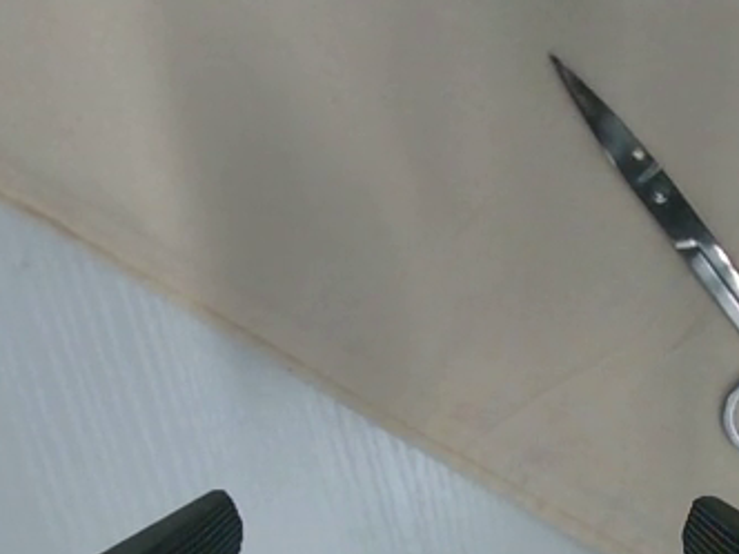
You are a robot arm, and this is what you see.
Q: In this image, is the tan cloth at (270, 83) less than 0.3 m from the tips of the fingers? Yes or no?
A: yes
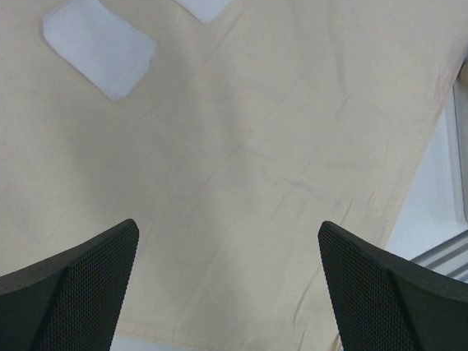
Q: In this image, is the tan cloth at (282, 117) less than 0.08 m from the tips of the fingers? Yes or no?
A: no
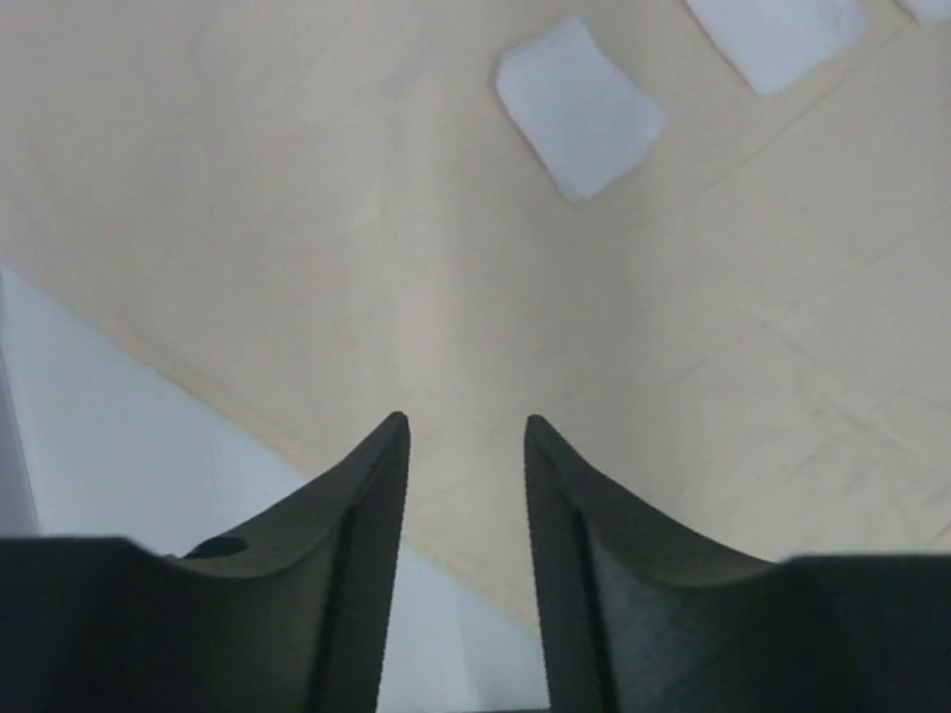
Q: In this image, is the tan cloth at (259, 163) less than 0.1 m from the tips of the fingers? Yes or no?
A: no
